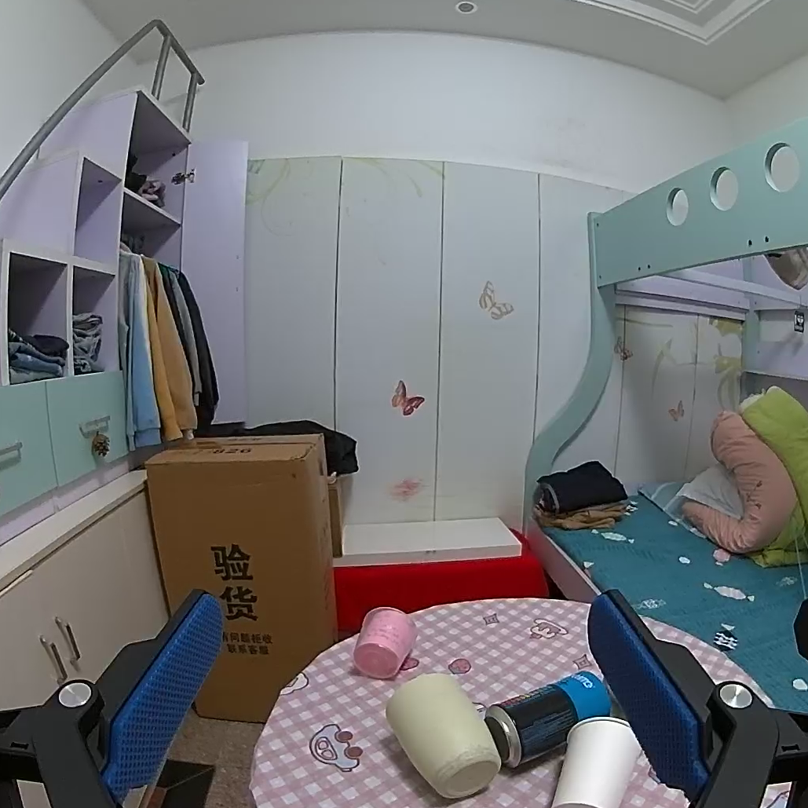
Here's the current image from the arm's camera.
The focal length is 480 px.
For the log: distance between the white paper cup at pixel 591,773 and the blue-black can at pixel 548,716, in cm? 7.5 cm
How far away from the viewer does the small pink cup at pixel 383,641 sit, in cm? 50.3 cm
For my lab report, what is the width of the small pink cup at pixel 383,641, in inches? 2.4 in
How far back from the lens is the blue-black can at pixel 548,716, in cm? 36.1 cm
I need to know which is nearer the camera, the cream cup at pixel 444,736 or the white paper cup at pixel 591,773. The white paper cup
